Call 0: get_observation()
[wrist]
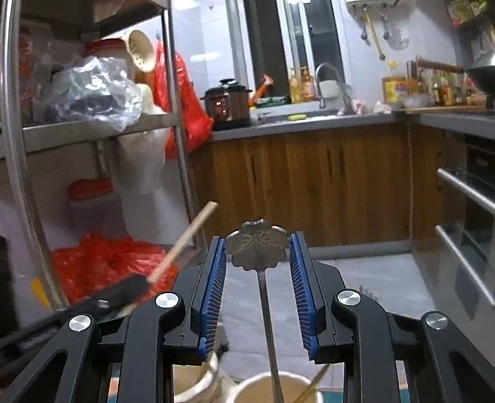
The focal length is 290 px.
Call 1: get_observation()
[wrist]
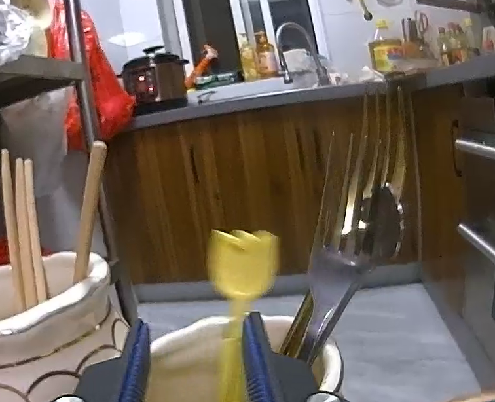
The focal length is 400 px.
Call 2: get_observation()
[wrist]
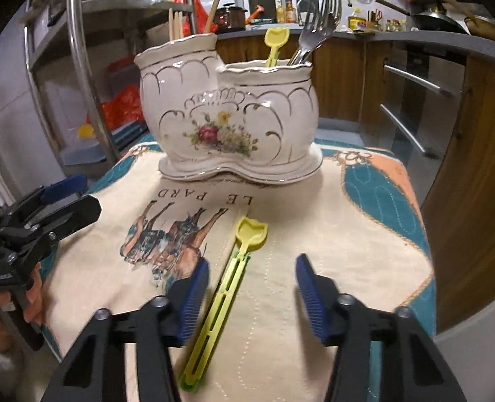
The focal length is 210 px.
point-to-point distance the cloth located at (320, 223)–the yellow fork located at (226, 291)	9.5 cm
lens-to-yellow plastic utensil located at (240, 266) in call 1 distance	15.8 cm
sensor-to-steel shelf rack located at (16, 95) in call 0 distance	32.8 cm
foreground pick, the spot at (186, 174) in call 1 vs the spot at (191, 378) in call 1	The spot at (191, 378) in call 1
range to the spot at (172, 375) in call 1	15.4 cm
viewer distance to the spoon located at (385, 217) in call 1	13.6 cm
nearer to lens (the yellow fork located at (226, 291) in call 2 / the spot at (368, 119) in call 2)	The yellow fork located at (226, 291) in call 2
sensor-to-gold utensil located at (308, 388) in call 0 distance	20.6 cm
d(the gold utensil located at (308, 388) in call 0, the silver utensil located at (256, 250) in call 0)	16.8 cm
